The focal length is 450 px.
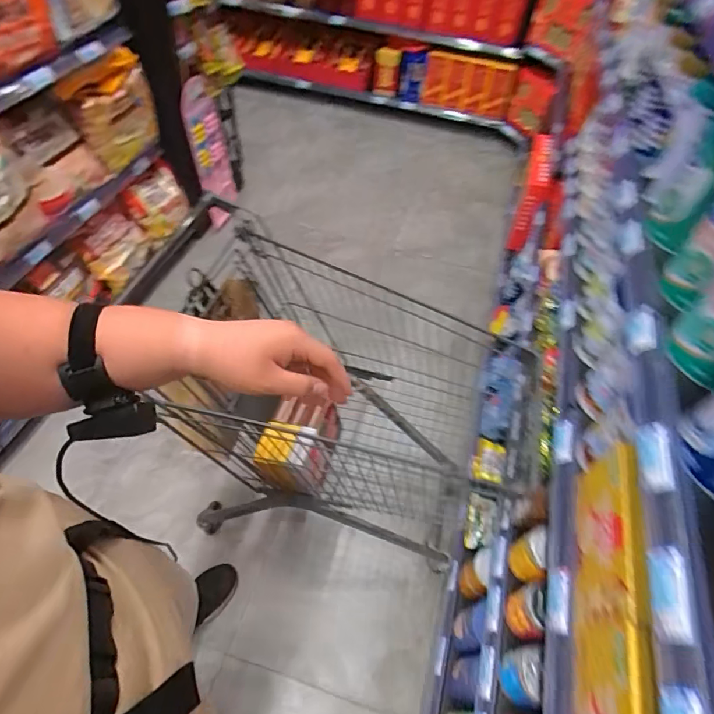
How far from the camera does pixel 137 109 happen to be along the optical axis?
162.7 centimetres

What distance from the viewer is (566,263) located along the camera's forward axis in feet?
4.018

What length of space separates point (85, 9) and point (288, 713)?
215.4cm

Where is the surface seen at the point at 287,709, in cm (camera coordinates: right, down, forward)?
(-17.9, 90.5, 115.5)

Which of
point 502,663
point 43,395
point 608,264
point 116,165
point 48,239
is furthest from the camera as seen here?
point 116,165

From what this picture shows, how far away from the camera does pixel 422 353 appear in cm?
112.0

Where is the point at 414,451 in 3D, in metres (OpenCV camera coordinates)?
(0.146, 0.242, 1.147)

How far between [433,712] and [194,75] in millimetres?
2367

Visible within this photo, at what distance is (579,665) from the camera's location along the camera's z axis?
0.599 metres

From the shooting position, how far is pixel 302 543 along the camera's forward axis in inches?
54.58

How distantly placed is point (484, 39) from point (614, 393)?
238.5cm

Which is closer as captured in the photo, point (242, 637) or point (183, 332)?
point (183, 332)

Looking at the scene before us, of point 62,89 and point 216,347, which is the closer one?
point 216,347

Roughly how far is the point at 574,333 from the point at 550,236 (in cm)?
55.7

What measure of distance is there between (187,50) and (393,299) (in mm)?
1613

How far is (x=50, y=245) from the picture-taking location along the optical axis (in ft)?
4.529

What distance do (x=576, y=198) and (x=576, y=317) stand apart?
1.484 feet

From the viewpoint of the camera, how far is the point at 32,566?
0.874 feet

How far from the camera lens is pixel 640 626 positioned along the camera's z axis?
517mm

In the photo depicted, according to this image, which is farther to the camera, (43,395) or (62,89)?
(62,89)

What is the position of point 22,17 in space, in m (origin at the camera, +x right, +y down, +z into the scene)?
(-0.921, -0.933, 1.236)

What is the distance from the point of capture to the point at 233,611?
1276 millimetres

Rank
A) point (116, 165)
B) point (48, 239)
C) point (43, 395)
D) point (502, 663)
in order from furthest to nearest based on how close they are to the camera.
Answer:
point (116, 165), point (48, 239), point (502, 663), point (43, 395)
